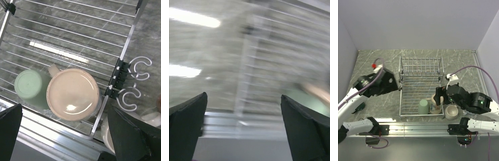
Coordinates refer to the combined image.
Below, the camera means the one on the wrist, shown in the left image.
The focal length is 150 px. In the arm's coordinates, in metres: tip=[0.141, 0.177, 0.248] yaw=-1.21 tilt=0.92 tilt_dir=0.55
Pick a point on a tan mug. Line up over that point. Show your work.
Tan mug: pixel (73, 94)
Where the gripper would land: (76, 104)
Offset right in the image ~ -0.005 m
Offset up in the image ~ 0.013 m
Image right, in the arm's axes = (cos(yaw), sin(yaw)) = (cos(-1.21), sin(-1.21)) = (0.353, -0.936)
Image up, in the arm's axes = (-sin(yaw), cos(yaw)) = (0.936, 0.353)
Move = offset right * image right + offset up * image up = -0.005 * (0.353, -0.936) + 0.013 * (0.936, 0.353) = (0.010, 0.009) m
New position = tip + move = (0.141, 0.177) + (0.010, 0.009) = (0.151, 0.186) m
Length of the move = sqrt(0.010**2 + 0.009**2) = 0.013 m
Already lined up (within 0.02 m)? 0.013 < 0.02, so yes
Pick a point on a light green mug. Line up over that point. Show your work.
Light green mug: pixel (31, 86)
Where the gripper would land: (76, 104)
Offset right in the image ~ -0.085 m
Offset up in the image ~ 0.028 m
Image right, in the arm's axes = (cos(yaw), sin(yaw)) = (cos(-1.21), sin(-1.21)) = (0.353, -0.936)
Image up, in the arm's axes = (-sin(yaw), cos(yaw)) = (0.936, 0.353)
Move = offset right * image right + offset up * image up = -0.085 * (0.353, -0.936) + 0.028 * (0.936, 0.353) = (-0.004, 0.089) m
New position = tip + move = (0.141, 0.177) + (-0.004, 0.089) = (0.137, 0.266) m
Length of the move = sqrt((-0.004)**2 + 0.089**2) = 0.089 m
Already lined up (within 0.02 m)? 0.089 >= 0.02, so no
